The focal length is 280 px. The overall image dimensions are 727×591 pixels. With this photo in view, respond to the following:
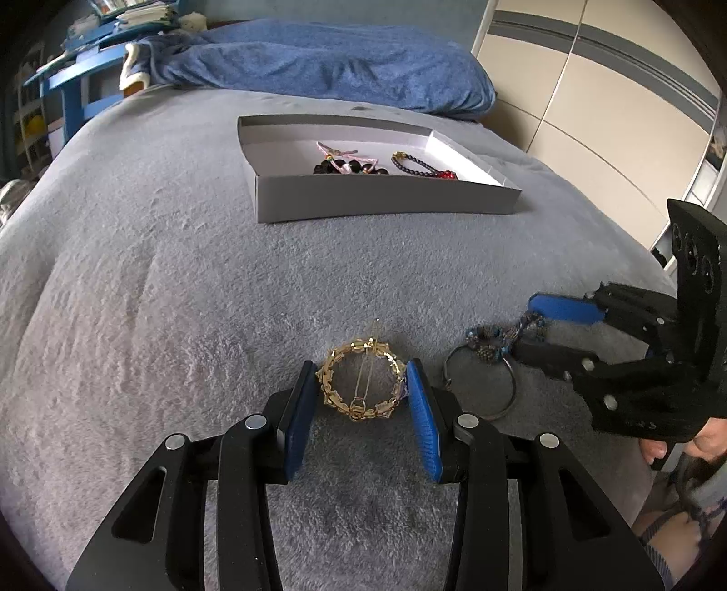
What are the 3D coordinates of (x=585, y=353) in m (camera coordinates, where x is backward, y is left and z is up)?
(-0.115, -0.121, -0.029)

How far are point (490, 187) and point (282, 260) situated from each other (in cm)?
21.5

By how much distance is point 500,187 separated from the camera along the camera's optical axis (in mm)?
253

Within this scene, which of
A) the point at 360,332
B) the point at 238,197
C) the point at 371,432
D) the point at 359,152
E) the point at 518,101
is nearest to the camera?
the point at 371,432

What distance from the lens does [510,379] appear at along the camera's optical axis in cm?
13.8

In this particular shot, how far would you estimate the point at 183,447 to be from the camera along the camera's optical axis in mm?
62

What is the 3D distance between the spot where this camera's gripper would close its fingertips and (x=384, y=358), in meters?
0.012

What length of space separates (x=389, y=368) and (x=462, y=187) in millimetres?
187

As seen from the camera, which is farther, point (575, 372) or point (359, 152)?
point (359, 152)

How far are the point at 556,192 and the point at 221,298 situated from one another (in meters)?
0.687

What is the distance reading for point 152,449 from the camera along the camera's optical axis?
0.075 metres

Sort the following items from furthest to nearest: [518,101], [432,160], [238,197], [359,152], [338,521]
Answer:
[518,101] → [432,160] → [359,152] → [238,197] → [338,521]

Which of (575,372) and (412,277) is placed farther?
(412,277)

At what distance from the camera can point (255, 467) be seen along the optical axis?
6.1 centimetres

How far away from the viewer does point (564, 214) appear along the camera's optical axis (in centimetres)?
40.0

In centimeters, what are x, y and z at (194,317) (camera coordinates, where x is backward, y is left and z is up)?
(-12.3, 8.5, -0.8)

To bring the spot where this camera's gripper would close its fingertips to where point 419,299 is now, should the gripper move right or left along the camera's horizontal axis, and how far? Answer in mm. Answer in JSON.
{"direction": "right", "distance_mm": 34}

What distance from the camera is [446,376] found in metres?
0.130

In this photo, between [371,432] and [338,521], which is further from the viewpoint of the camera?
[371,432]

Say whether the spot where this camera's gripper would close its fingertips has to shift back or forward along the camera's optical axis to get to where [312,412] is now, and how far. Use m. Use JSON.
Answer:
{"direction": "back", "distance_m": 0.029}

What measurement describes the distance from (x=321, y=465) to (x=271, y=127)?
0.343 m

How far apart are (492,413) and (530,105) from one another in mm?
1820

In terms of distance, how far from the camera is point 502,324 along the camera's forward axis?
0.167m

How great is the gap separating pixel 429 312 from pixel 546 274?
0.158 m

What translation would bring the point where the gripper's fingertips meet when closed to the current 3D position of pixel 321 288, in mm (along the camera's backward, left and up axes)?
(-24, 23, 41)

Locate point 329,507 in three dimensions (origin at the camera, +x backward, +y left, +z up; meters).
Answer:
(-0.081, 0.012, -0.075)

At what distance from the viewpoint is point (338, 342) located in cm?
13.3
